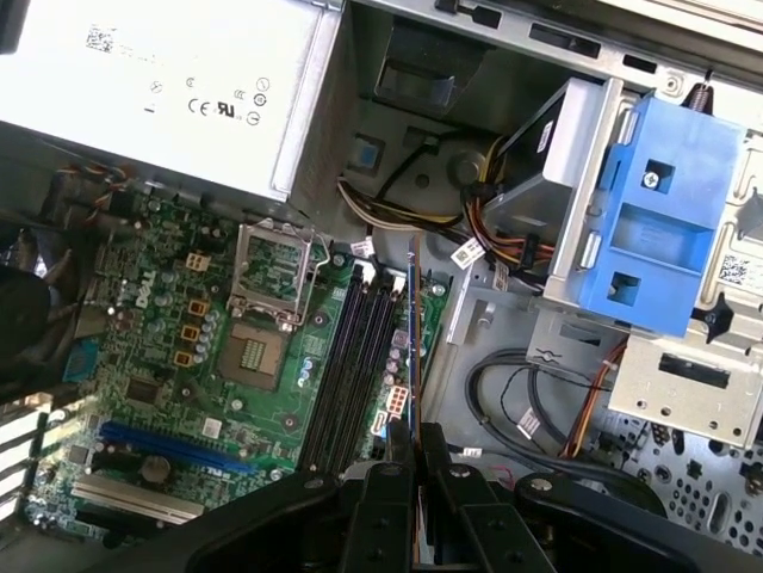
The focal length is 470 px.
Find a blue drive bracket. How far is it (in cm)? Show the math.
Location: (665, 179)
Endpoints: (624, 320), (688, 108)
Span in pixels = sqrt((688 - 624)^2 + (320 - 108)^2) = 221 px
Real span ≈ 8.1 cm
Depth = focal length * real span / span in pixels = 470 * 8.1 / 221 = 17.2 cm
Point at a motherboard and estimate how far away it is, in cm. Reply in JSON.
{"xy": [208, 370], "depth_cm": 32.7}
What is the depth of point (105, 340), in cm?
32.6
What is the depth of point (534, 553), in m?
0.08
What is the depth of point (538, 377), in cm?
33.5
